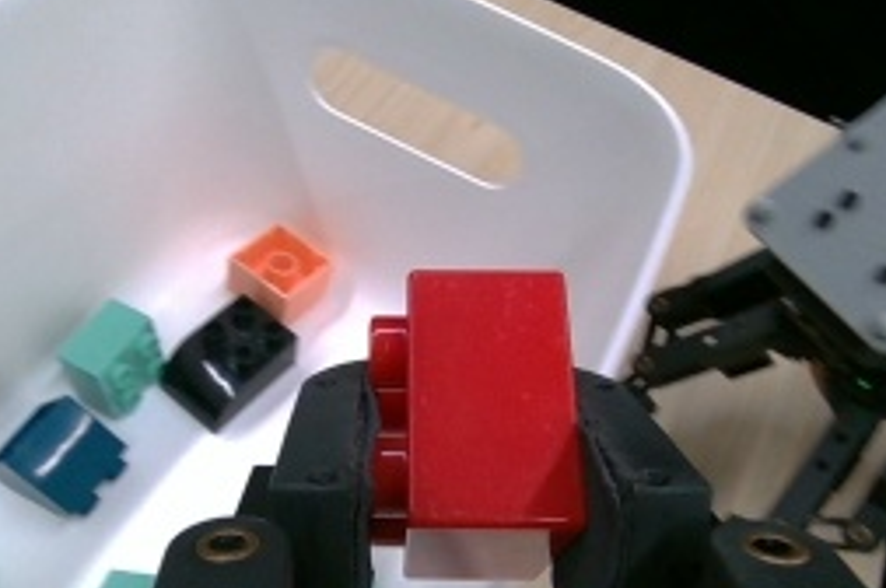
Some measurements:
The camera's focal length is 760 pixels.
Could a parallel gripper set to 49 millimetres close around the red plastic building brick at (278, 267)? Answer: yes
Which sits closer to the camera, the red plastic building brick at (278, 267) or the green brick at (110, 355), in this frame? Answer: the green brick
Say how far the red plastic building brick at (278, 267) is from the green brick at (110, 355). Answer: 83 millimetres
